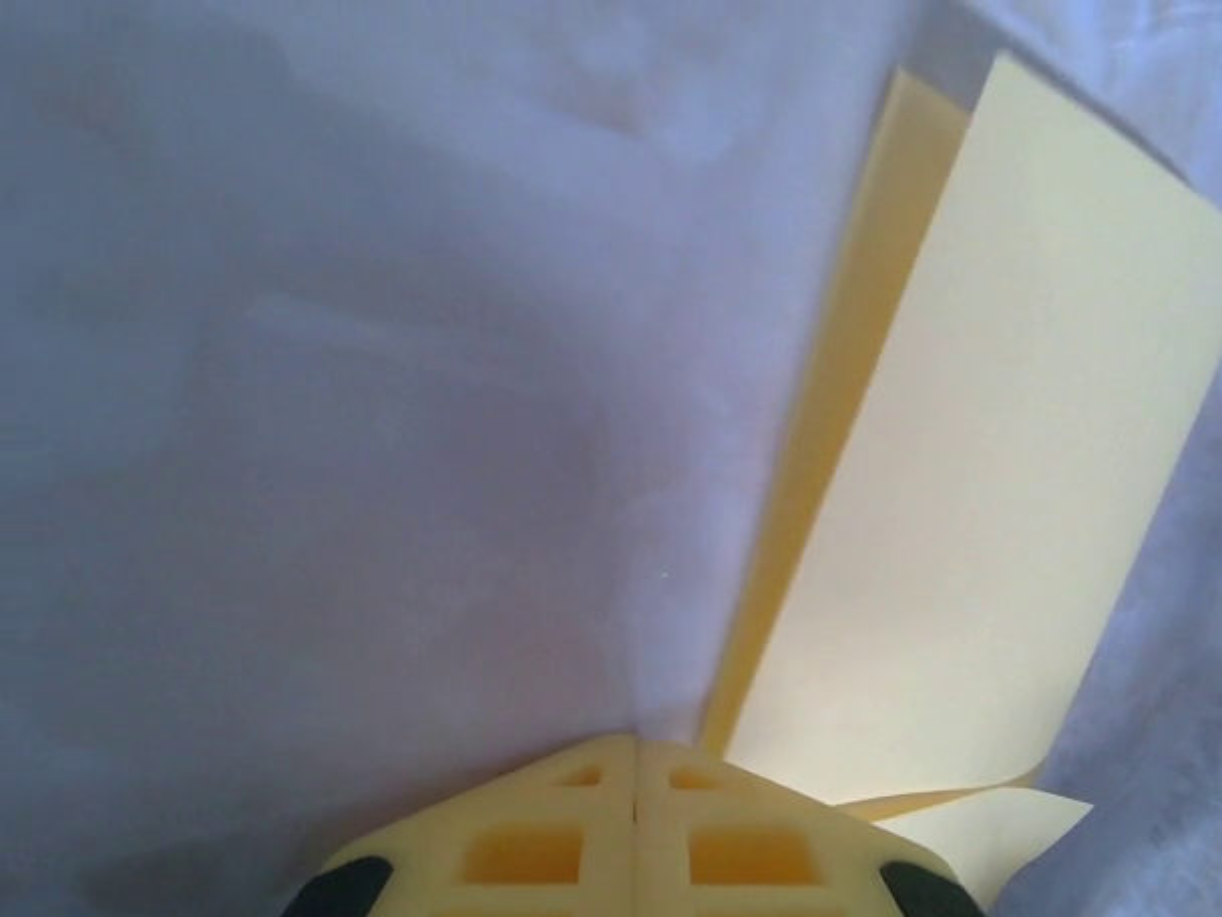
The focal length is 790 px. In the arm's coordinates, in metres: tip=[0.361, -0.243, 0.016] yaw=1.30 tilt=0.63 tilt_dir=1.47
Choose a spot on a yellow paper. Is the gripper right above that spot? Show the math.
Yellow paper: at (1074, 296)
Going straight down, the gripper lands at: (628, 770)
Error right in the picture ≈ 0.077 m
Error up in the picture ≈ 0.051 m
Picture right, in the arm's axes = (cos(yaw), sin(yaw)) = (cos(1.30), sin(1.30)) = (0.267, 0.964)
Picture up, in the arm's axes = (-sin(yaw), cos(yaw)) = (-0.964, 0.267)
Move = error right · picture right + error up · picture up = 0.077 · (0.267, 0.964) + 0.051 · (-0.964, 0.267) = (-0.029, 0.088) m
Target = tip + move = (0.361, -0.243) + (-0.029, 0.088) = (0.332, -0.155) m
Length of the move = √((-0.029)² + 0.088²) = 0.093 m
Lined up (within 0.02 m)? 0.093 ≥ 0.02, so no
